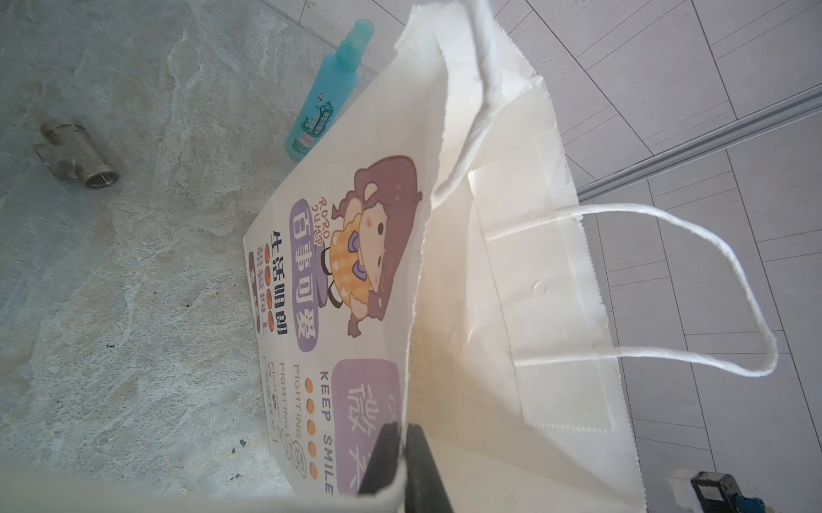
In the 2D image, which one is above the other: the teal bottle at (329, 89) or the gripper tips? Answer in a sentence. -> The teal bottle at (329, 89) appears above the gripper tips in the 2D image.
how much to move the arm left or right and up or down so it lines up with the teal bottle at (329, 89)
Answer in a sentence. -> That's 6.1 centimetres left and 11.0 centimetres up.
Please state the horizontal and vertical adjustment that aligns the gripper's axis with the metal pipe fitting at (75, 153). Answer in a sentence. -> Move the gripper 25.5 centimetres left and 6.5 centimetres up.
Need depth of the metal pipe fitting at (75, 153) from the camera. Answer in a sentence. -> It's 22.9 centimetres away.
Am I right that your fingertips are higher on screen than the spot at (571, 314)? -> No.
